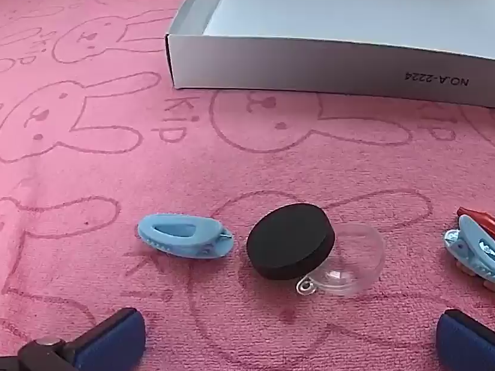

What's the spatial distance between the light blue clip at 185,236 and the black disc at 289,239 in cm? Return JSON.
{"answer_cm": 4.0}
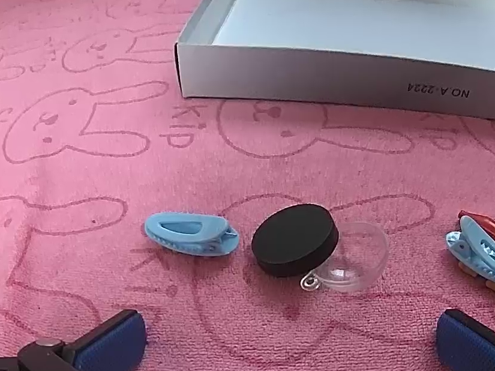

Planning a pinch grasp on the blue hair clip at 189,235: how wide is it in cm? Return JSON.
{"answer_cm": 1.7}
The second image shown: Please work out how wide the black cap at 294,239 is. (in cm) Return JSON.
{"answer_cm": 3.3}
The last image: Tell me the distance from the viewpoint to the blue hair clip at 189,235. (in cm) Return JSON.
{"answer_cm": 17.2}
